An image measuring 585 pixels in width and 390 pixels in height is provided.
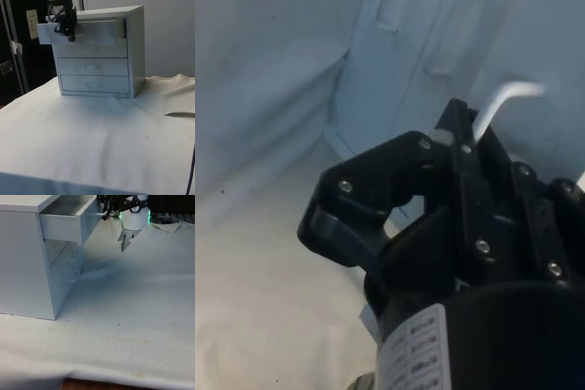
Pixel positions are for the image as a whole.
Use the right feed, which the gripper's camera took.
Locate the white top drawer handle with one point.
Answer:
(509, 92)

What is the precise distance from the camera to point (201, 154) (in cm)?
52.0

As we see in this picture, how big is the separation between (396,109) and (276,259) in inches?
11.32

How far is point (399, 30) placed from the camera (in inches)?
18.23

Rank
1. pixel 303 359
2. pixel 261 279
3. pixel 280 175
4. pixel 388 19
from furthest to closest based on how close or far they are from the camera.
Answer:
1. pixel 303 359
2. pixel 261 279
3. pixel 280 175
4. pixel 388 19

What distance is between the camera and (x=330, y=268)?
2.435 ft

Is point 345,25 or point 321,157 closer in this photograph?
point 345,25

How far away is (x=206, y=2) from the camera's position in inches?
17.15

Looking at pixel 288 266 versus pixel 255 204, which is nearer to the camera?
pixel 255 204

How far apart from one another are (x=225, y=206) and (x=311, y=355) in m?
0.37

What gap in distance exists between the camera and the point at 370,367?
994 millimetres

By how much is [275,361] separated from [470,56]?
1.950 ft

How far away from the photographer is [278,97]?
20.59 inches

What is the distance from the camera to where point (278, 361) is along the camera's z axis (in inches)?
32.47

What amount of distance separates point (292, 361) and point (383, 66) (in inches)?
20.71

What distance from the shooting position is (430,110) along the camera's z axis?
0.44 metres

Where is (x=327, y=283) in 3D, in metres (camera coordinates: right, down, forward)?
(-0.085, 0.120, 0.763)

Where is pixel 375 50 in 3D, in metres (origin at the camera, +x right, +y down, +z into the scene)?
(-0.013, -0.126, 0.496)
